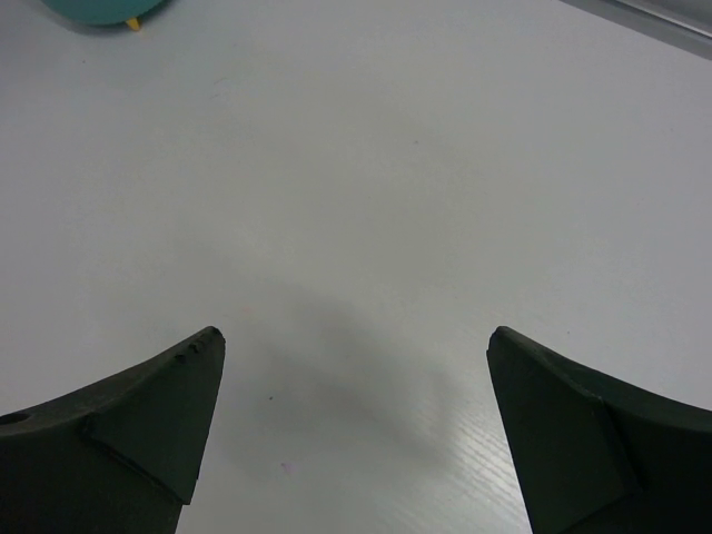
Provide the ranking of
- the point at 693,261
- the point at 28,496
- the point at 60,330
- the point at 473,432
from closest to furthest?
the point at 28,496 < the point at 473,432 < the point at 693,261 < the point at 60,330

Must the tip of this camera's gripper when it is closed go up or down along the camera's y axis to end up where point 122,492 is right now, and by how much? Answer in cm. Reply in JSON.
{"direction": "down", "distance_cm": 2.0}

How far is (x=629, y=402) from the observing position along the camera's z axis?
3.23 inches

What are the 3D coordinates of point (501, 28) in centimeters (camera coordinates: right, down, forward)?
(11.8, -20.4, 36.6)

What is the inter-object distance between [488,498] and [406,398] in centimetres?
7.6

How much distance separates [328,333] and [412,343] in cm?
5.7

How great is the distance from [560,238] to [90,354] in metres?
0.34

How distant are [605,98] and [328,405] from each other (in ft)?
1.02

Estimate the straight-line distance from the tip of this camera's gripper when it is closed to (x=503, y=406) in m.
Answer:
0.05

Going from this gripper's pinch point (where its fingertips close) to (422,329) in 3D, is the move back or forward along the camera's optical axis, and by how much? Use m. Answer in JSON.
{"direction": "forward", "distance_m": 0.149}

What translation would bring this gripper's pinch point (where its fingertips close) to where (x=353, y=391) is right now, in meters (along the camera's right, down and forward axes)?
(-0.003, 0.057, 0.140)

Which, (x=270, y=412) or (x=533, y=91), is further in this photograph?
(x=533, y=91)

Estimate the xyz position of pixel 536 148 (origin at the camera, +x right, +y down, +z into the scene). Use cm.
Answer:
(13.3, -9.2, 33.0)

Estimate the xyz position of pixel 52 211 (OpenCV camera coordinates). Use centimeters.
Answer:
(-24.8, -4.7, 34.8)

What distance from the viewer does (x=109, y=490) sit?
81 mm

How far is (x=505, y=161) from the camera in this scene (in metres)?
0.33

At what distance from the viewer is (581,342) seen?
0.940 feet

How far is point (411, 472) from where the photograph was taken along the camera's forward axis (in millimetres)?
272

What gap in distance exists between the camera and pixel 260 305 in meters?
0.31

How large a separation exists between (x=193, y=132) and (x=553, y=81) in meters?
0.29

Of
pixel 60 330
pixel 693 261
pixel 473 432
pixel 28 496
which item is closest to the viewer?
pixel 28 496

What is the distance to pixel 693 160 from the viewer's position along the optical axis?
1.042ft

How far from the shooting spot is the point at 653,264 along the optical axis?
0.976 feet

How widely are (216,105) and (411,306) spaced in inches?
9.24

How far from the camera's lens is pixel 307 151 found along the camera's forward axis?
345 millimetres

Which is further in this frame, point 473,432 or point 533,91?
point 533,91

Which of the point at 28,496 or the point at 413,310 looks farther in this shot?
the point at 413,310
